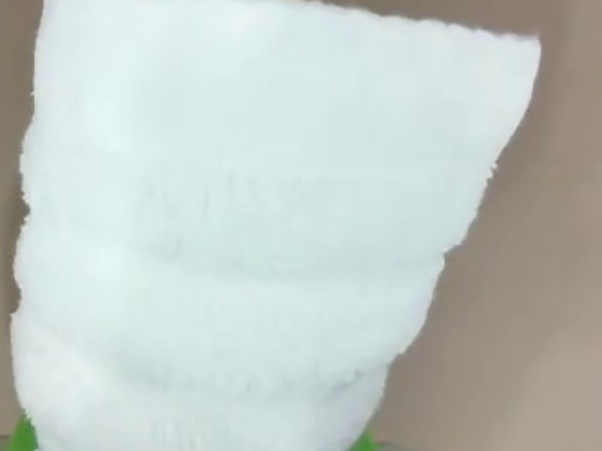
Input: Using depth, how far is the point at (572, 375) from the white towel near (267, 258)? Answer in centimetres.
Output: 15.8
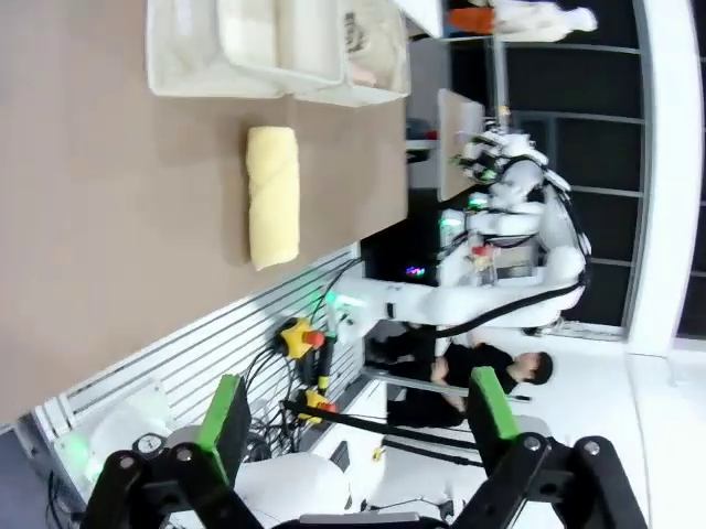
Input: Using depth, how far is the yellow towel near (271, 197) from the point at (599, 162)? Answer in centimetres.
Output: 433.7
